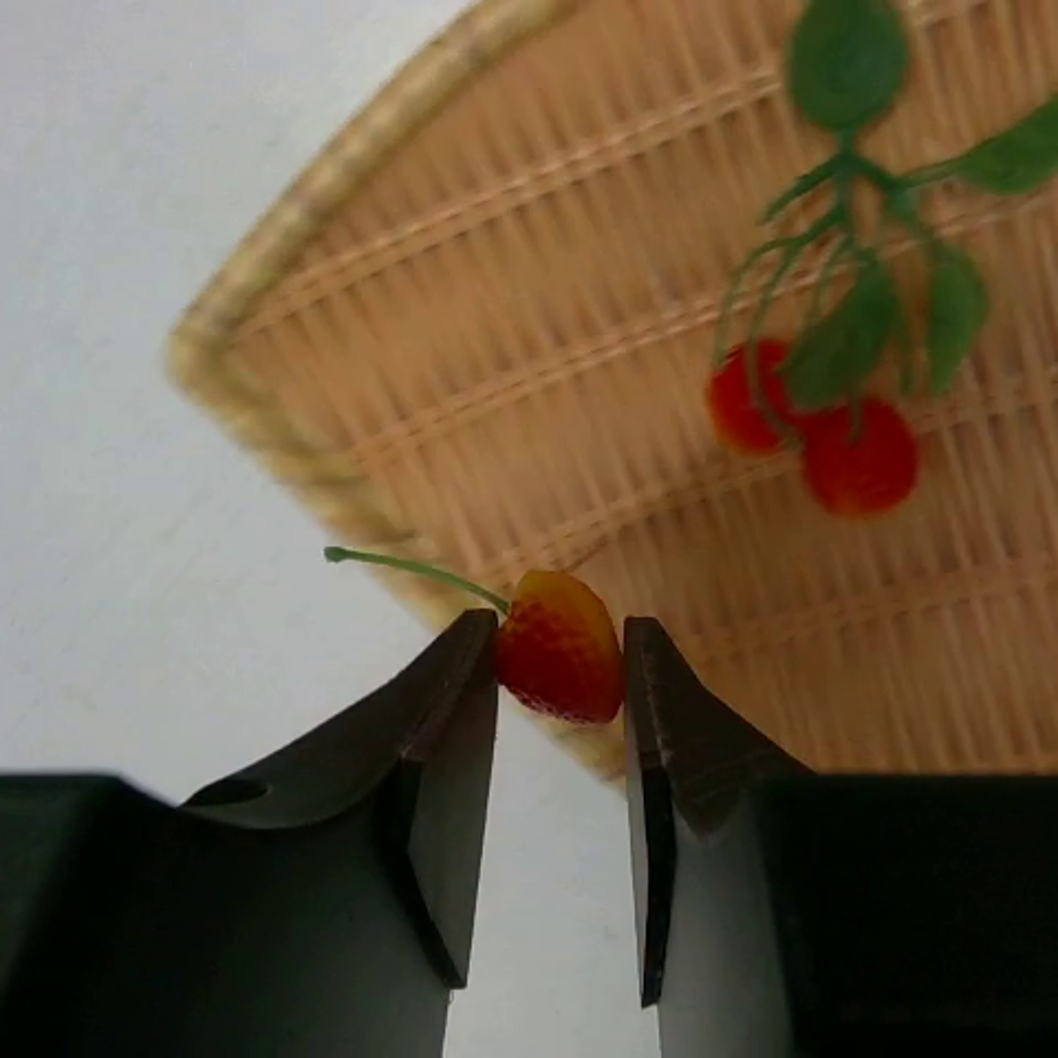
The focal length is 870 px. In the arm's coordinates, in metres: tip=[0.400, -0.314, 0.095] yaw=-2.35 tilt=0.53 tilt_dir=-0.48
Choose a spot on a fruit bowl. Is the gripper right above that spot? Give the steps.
Fruit bowl: at (455, 331)
Where the gripper would land: (560, 634)
Error right in the image ≈ -0.035 m
Error up in the image ≈ 0.043 m
Image right, in the arm's axes = (cos(yaw), sin(yaw)) = (cos(-2.35), sin(-2.35)) = (-0.703, -0.711)
Image up, in the arm's axes = (-sin(yaw), cos(yaw)) = (0.711, -0.703)
Move = error right × image right + error up × image up = -0.035 × (-0.703, -0.711) + 0.043 × (0.711, -0.703) = (0.055, -0.005) m
New position = tip + move = (0.400, -0.314) + (0.055, -0.005) = (0.455, -0.319) m
Length of the move = √(0.055² + (-0.005)²) = 0.055 m
Lined up (within 0.02 m)? 0.055 ≥ 0.02, so no
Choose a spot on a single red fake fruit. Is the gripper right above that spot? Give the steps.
Single red fake fruit: at (558, 662)
Where the gripper would land: (560, 634)
Error right in the image ≈ 0.003 m
Error up in the image ≈ 0.004 m
Image right, in the arm's axes = (cos(yaw), sin(yaw)) = (cos(-2.35), sin(-2.35)) = (-0.703, -0.711)
Image up, in the arm's axes = (-sin(yaw), cos(yaw)) = (0.711, -0.703)
Move = error right × image right + error up × image up = 0.003 × (-0.703, -0.711) + 0.004 × (0.711, -0.703) = (0.001, -0.005) m
New position = tip + move = (0.400, -0.314) + (0.001, -0.005) = (0.401, -0.319) m
Length of the move = √(0.001² + (-0.005)²) = 0.005 m
Lined up (within 0.02 m)? 0.005 < 0.02, so yes
